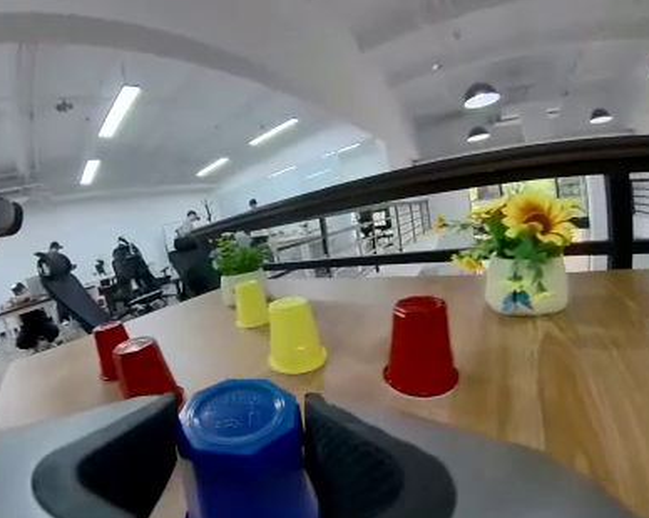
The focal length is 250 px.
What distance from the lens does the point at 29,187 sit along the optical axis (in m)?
2.755

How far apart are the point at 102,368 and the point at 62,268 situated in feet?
4.055

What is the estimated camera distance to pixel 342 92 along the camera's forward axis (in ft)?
9.290

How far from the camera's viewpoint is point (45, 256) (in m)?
0.764

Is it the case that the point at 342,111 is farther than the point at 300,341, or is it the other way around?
the point at 342,111

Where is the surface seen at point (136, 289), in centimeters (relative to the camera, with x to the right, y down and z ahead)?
(-280.9, 45.7, 309.9)

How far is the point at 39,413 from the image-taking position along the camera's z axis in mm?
151

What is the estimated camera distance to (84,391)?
0.705 feet

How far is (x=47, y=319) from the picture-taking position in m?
2.019

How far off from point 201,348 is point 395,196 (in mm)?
615

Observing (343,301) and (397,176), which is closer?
(343,301)

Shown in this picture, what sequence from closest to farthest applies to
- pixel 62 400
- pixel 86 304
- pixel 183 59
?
pixel 62 400, pixel 86 304, pixel 183 59

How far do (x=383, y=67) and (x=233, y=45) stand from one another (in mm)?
3826

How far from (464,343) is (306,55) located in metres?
2.850

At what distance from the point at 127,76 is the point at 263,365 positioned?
411.5 cm

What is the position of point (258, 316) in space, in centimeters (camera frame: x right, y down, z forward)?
(-11.6, 10.5, 43.9)

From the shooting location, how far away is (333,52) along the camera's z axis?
2.782m

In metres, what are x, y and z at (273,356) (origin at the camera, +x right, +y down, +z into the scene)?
(-0.058, 0.120, 0.294)

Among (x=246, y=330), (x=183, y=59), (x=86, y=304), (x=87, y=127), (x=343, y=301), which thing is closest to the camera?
(x=246, y=330)

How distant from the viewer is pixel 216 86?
3412 mm

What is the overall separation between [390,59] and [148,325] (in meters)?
5.247

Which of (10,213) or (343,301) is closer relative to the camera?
(10,213)

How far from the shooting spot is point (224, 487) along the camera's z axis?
0.202 feet
